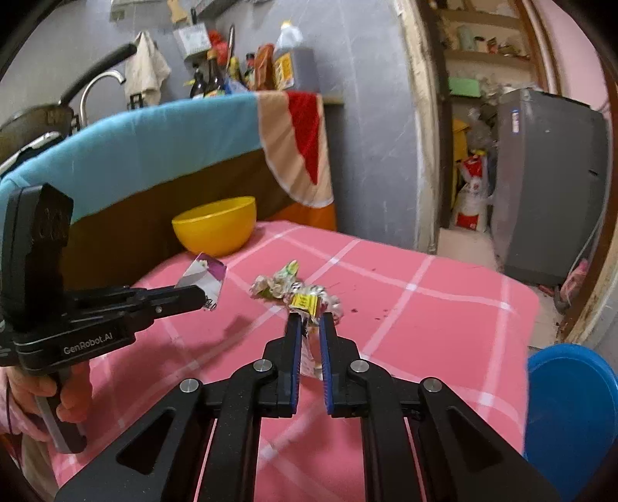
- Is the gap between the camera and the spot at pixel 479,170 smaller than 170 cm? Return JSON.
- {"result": true}
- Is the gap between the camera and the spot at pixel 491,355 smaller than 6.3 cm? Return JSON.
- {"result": false}
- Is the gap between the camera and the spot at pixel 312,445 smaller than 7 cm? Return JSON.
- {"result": false}
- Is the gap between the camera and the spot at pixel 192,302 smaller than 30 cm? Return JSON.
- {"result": true}
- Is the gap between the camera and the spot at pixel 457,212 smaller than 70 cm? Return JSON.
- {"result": false}
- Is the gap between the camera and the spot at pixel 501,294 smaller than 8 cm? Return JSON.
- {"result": false}
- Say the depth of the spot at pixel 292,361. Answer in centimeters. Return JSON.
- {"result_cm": 8.5}
